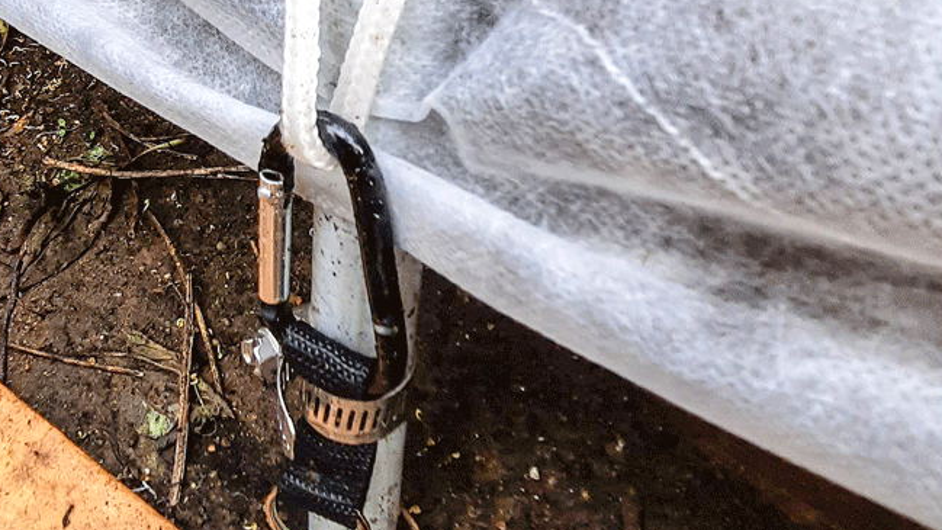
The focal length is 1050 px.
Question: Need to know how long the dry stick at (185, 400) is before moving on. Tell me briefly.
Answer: Maybe 0.060 metres.

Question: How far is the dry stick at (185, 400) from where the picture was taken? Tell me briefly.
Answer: The dry stick at (185, 400) sits about 0.285 metres away.

